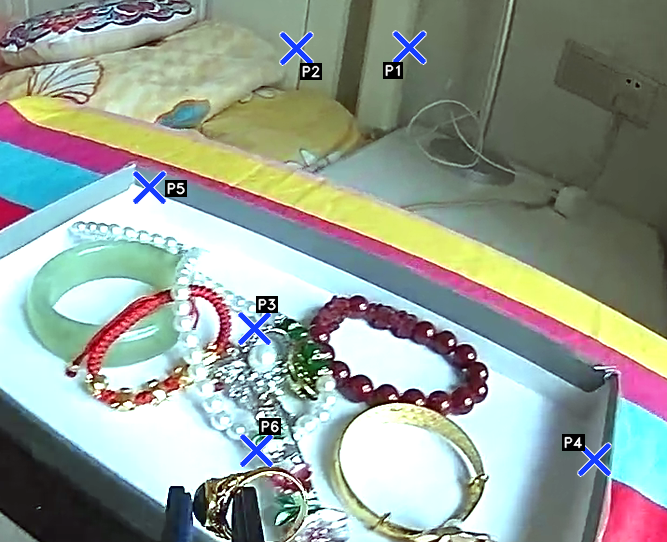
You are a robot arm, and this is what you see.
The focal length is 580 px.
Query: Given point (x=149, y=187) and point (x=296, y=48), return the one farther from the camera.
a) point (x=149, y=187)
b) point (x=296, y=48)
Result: b)
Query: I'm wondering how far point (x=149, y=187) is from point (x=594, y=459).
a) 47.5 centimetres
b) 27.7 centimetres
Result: b)
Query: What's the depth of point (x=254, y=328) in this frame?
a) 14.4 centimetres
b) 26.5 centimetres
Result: b)
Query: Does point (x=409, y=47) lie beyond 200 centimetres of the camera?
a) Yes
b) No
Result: b)
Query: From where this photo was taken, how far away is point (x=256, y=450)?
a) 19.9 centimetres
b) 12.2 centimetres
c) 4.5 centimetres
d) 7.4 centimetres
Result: a)
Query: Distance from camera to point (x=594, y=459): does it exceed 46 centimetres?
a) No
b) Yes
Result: a)
